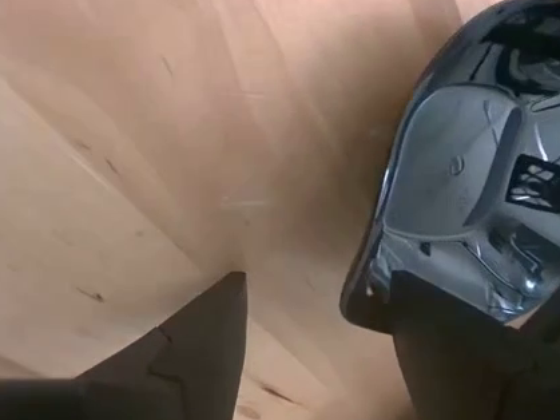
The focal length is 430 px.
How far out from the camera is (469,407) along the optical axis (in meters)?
0.070

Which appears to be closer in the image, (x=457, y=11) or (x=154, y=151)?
(x=154, y=151)

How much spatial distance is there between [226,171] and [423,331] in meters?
0.053

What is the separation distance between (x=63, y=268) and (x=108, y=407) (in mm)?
59

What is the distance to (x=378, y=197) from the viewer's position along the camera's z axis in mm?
96

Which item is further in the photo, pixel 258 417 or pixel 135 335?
pixel 258 417

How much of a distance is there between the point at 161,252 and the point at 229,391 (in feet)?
0.107

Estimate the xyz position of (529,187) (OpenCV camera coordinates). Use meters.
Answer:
(0.064, -0.006, 0.110)

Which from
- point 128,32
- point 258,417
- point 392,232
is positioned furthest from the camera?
point 258,417

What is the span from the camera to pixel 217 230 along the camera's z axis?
99mm

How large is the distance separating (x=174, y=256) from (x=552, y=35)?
9.8 centimetres

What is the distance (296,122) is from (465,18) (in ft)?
0.176

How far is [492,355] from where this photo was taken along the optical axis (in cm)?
6.5

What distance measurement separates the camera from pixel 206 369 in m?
0.066

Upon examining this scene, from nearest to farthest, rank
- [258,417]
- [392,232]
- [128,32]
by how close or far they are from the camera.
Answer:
[128,32] < [392,232] < [258,417]

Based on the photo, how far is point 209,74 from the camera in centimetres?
8.8

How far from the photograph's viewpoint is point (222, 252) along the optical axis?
101mm

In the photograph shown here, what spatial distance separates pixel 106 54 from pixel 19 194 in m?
0.030

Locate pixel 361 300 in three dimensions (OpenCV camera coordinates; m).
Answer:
(0.019, 0.021, 0.100)

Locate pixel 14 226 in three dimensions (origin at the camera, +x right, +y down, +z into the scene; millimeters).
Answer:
(-50, 3, 81)

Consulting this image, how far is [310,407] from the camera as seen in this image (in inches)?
5.13

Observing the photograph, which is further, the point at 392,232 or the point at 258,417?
the point at 258,417

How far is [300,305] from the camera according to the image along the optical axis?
116 millimetres
